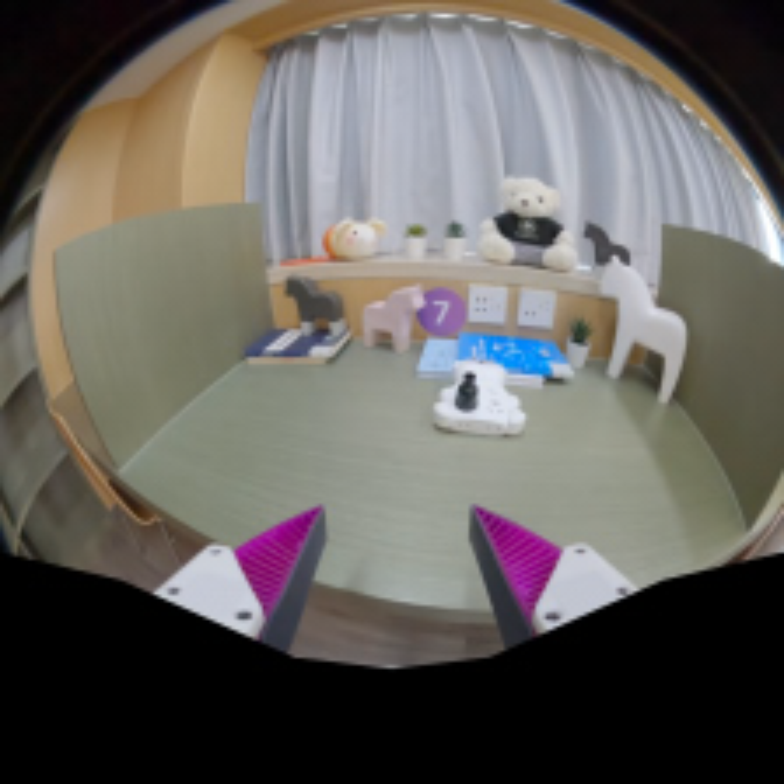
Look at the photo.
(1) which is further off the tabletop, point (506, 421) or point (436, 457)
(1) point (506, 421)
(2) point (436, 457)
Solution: (1) point (506, 421)
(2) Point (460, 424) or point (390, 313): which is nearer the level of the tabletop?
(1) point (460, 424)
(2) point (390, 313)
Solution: (1) point (460, 424)
